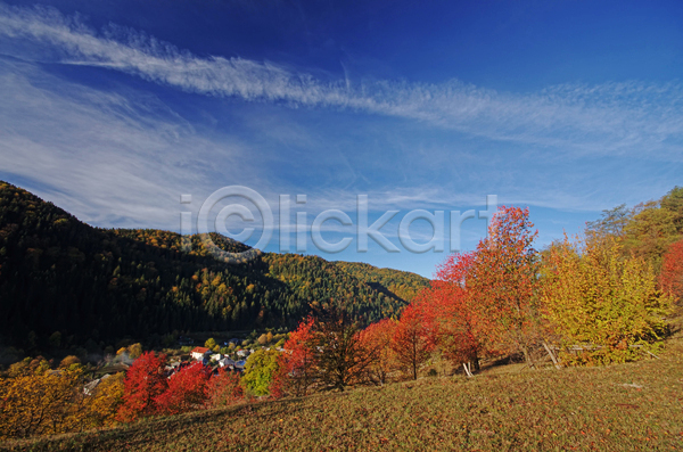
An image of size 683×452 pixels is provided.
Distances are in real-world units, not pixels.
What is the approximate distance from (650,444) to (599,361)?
11828 mm

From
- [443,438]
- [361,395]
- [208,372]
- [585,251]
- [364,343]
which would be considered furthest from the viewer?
[208,372]

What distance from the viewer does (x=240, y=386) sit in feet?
170

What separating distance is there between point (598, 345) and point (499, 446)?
46.2 ft

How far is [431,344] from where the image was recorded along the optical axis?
3005cm

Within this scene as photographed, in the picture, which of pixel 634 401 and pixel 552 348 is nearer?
pixel 634 401

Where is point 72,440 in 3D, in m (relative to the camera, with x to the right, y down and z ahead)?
(-9.49, 7.54, 9.75)

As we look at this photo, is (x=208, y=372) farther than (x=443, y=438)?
Yes

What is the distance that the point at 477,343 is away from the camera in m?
22.5

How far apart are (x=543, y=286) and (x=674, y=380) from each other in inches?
276

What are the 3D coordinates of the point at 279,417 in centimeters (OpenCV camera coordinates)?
(-257, 793, 1147)

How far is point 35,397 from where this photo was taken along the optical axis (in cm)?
2855

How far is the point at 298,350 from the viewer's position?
38375 mm

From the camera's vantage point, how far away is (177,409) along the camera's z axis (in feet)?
131

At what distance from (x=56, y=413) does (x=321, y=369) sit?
30752mm

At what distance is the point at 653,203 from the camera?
181 ft

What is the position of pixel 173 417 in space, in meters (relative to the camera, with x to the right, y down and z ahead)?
(-7.79, 8.88, 12.84)

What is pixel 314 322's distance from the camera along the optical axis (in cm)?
2389

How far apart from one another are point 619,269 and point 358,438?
18.6m

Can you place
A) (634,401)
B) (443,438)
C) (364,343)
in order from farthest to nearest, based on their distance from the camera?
(364,343)
(634,401)
(443,438)

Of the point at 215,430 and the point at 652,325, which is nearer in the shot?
the point at 215,430

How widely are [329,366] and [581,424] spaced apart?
1719 centimetres

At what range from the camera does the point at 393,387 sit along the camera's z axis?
1580 centimetres
